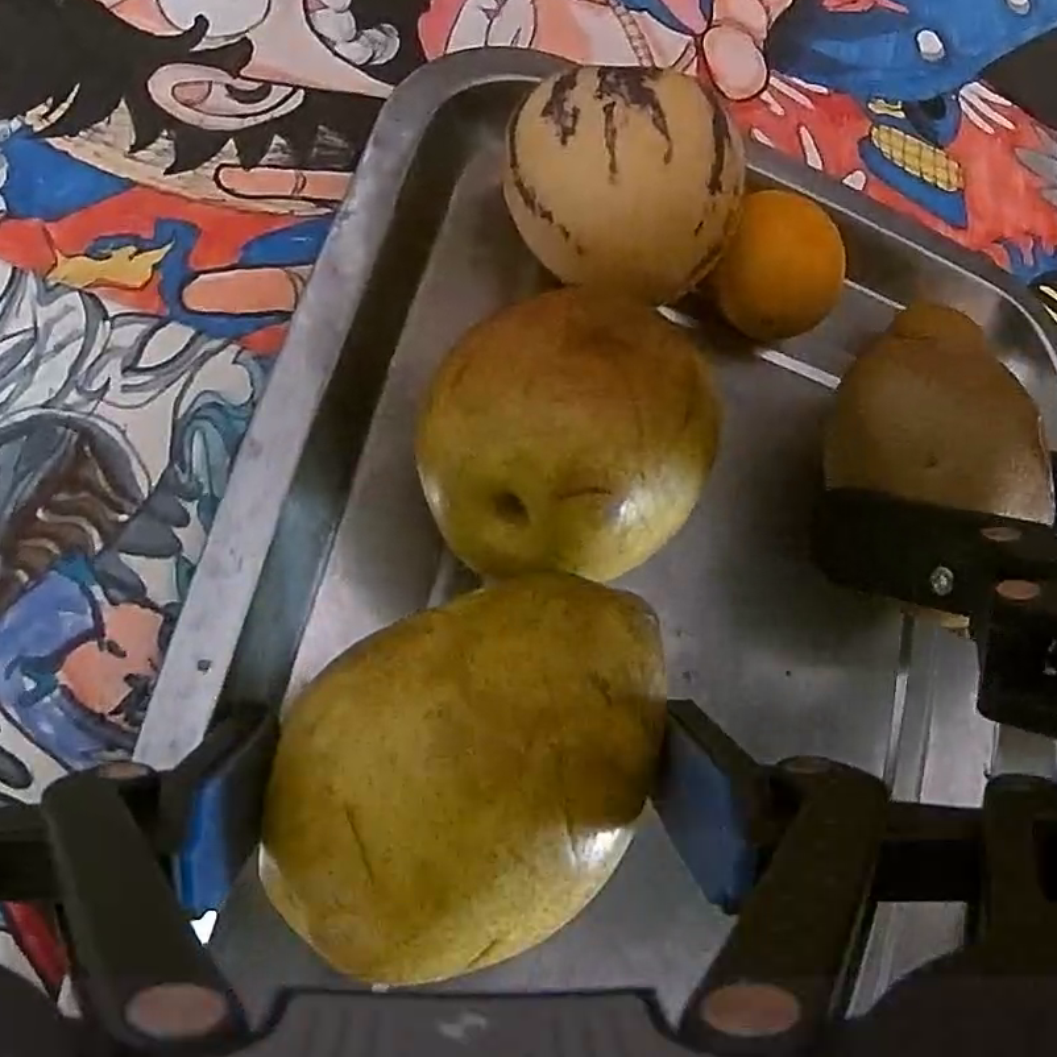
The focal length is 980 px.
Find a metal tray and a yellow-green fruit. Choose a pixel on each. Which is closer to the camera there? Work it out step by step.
Metal tray: at (327, 547), depth ≈ 18.0 cm
Yellow-green fruit: at (459, 784), depth ≈ 11.8 cm
Comparison: 11.8 < 18.0
Closer to the camera: yellow-green fruit
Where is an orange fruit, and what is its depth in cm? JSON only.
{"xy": [774, 285], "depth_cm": 20.5}
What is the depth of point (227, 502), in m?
0.168
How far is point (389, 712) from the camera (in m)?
0.124
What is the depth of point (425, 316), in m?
0.202
